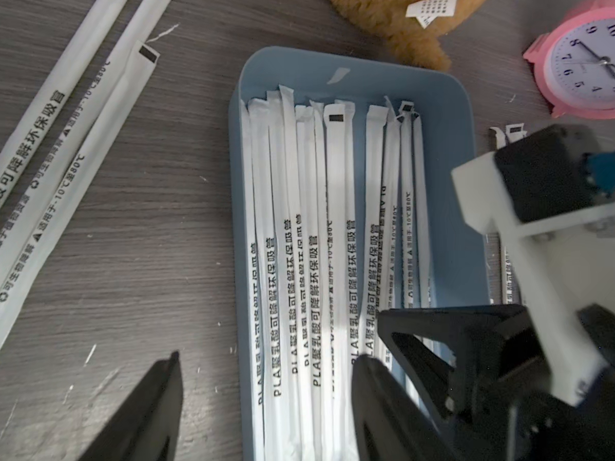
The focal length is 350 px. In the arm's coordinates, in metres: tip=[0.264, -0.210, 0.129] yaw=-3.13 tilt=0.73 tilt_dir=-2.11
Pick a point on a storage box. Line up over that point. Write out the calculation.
Storage box: pixel (371, 75)
Where the gripper would land: (175, 307)
Gap right in the picture ≈ 0.121 m
Gap up in the picture ≈ 0.140 m
Picture right, in the arm's axes = (cos(yaw), sin(yaw)) = (cos(-3.13), sin(-3.13)) = (-1.000, -0.012)
Picture up, in the arm's axes = (-sin(yaw), cos(yaw)) = (0.012, -1.000)
Move = gap right · picture right + gap up · picture up = 0.121 · (-1.000, -0.012) + 0.140 · (0.012, -1.000) = (-0.119, -0.141) m
Goal = tip + move = (0.264, -0.210) + (-0.119, -0.141) = (0.145, -0.351) m
Distance to move = √((-0.119)² + (-0.141)²) = 0.185 m
Lined up before moving (within 0.02 m)? 0.185 ≥ 0.02, so no
